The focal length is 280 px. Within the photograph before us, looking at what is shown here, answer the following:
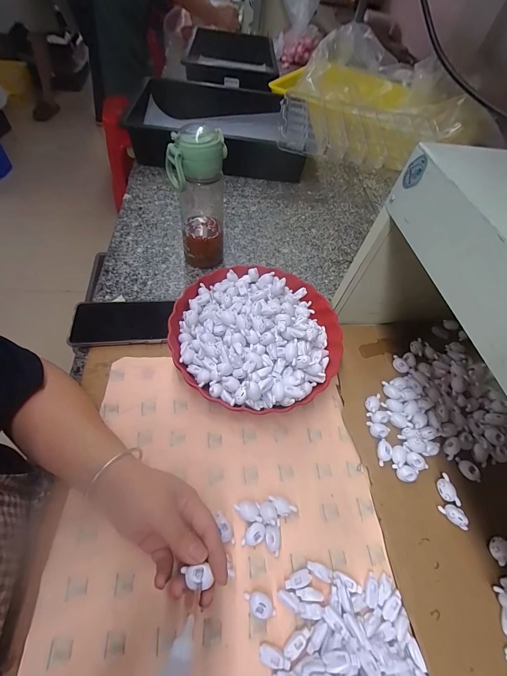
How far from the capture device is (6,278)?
1233mm

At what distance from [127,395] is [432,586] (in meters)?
0.406

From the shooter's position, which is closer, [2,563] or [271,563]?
[2,563]

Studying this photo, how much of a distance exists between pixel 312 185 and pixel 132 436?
0.698 metres

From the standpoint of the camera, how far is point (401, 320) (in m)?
0.485

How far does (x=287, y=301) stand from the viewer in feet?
1.358

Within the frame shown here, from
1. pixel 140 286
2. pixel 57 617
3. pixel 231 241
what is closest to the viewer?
pixel 57 617

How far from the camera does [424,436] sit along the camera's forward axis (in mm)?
370

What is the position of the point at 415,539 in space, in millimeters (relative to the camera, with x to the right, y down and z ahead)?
(181, 225, 318)

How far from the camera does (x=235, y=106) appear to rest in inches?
31.41

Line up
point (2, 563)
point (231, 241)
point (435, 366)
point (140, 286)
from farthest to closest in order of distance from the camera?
point (231, 241)
point (140, 286)
point (435, 366)
point (2, 563)

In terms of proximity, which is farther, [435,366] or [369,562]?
[435,366]

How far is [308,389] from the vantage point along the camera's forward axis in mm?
373

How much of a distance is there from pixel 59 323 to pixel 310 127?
138.9 cm

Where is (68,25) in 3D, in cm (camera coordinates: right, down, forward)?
(-102.3, -173.2, 157.9)

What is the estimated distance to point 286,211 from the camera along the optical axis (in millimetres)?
657

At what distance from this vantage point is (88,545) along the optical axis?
29.1 centimetres

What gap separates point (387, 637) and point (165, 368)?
376mm

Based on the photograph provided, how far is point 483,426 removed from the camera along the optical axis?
0.386 metres

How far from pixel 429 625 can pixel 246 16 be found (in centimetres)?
182.1

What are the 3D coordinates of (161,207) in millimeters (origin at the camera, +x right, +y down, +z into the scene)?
(-195, -277, 606)

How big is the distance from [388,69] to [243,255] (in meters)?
0.954

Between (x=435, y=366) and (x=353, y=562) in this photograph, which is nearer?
(x=353, y=562)
